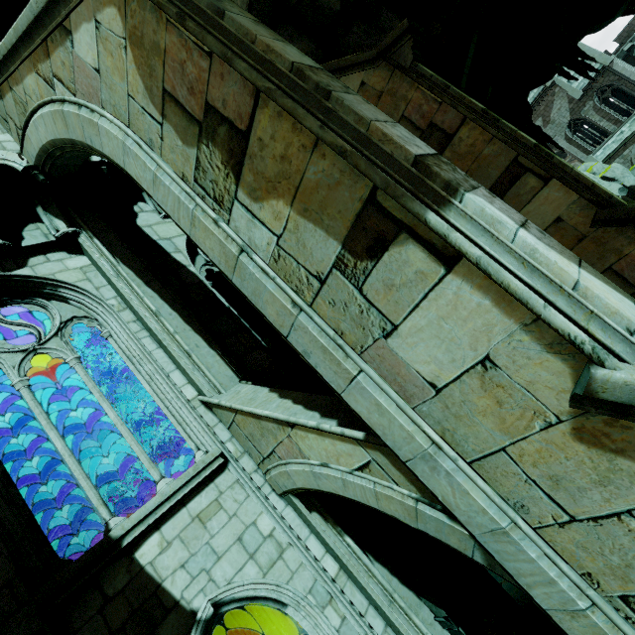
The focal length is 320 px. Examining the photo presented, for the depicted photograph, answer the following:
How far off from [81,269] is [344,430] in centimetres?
678

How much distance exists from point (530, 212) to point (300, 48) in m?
6.99

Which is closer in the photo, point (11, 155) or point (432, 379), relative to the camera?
point (432, 379)

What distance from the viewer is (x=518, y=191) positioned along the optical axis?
21.5 ft

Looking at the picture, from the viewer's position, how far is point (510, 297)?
6.75 ft

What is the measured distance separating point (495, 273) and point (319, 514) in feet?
16.7

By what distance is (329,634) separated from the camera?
4879mm

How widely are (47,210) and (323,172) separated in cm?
748

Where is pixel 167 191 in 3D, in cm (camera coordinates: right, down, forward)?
(-184, -154, 390)

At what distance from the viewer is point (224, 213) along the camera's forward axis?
138 inches

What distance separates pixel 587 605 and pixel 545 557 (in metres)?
0.44

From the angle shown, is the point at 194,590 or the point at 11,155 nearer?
the point at 194,590

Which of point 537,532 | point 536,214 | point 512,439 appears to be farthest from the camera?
point 536,214

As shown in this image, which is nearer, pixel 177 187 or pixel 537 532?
pixel 537 532

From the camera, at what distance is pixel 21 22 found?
4.43 meters

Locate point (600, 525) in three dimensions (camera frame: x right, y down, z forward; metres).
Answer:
(2.04, 1.50, 2.29)

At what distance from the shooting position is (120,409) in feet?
36.3

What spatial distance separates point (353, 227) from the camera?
2.57m

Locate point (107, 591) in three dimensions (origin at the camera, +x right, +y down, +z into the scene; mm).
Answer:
(-2822, 3689, 4270)

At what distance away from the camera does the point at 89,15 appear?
3594 millimetres

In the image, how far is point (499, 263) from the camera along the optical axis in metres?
2.04

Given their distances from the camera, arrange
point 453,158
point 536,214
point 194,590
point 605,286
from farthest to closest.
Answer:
1. point 453,158
2. point 536,214
3. point 194,590
4. point 605,286

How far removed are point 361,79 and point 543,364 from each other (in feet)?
26.6
